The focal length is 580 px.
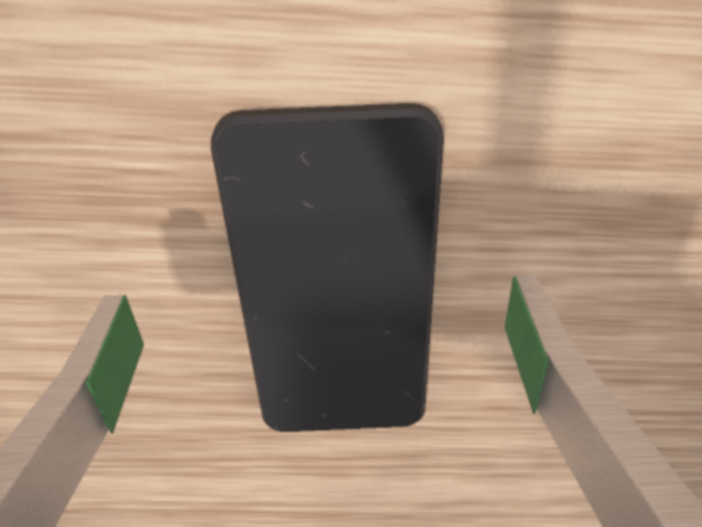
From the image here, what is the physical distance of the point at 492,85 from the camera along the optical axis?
0.178 metres

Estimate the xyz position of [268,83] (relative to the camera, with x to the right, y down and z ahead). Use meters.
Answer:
(-0.025, -0.055, 0.176)

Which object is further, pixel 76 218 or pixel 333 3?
pixel 76 218

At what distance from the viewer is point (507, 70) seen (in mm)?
176

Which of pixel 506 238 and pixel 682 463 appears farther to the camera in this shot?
pixel 682 463

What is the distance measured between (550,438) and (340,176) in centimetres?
18.2

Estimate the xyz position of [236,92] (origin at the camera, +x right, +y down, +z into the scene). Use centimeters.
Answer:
(-3.5, -5.2, 17.7)

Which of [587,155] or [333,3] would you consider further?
[587,155]

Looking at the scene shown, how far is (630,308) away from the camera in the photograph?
23.5 centimetres

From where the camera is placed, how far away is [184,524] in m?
0.322

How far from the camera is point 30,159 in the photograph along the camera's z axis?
188 millimetres

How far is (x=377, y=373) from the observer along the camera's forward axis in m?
0.242

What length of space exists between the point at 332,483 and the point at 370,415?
0.068m

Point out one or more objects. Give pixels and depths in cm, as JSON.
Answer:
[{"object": "phone", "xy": [333, 257], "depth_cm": 20.5}]

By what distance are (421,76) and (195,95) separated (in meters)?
0.069

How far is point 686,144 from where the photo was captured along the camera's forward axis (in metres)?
0.192

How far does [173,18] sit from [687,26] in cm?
14.9

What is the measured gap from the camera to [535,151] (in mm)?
192
